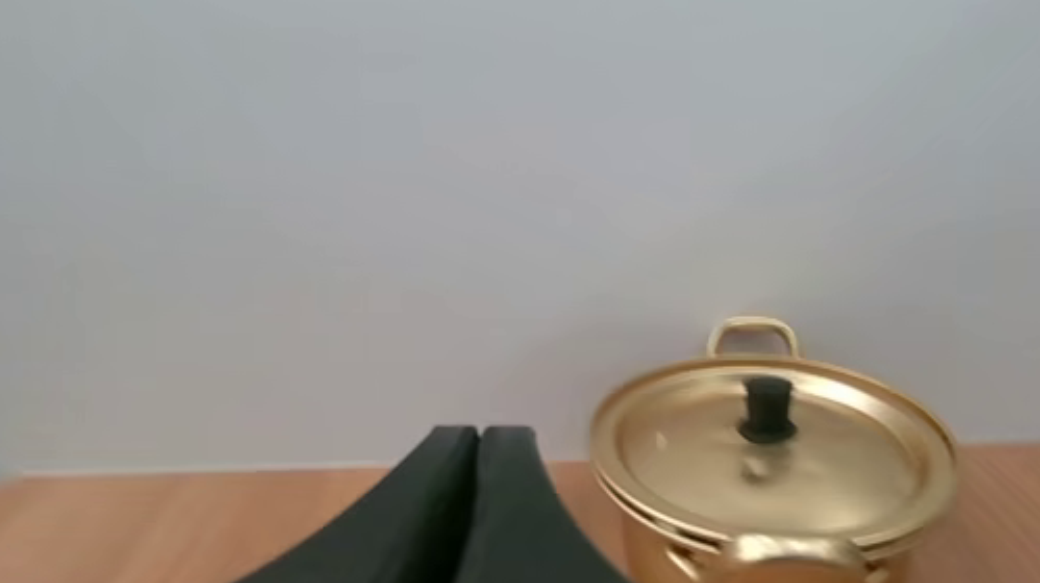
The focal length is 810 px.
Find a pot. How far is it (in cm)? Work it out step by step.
Location: (776, 484)
Opposite edges: (609, 396), (903, 573)
Apparent span = √((903 − 609)² + (573 − 396)²) = 343 px
True span ≈ 16.2 cm
Distance from the camera = focal length × true span ÷ apparent span = 810 × 16.2 ÷ 343 = 38.3 cm
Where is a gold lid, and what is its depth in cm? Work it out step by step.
Location: (692, 452)
Opposite edges: (595, 420), (953, 444)
Apparent span = √((953 − 595)² + (444 − 420)²) = 359 px
True span ≈ 17.0 cm
Distance from the camera = focal length × true span ÷ apparent span = 810 × 17.0 ÷ 359 = 38.4 cm
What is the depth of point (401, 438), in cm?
50.2
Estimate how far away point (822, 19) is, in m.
0.426
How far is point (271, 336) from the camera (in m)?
0.478
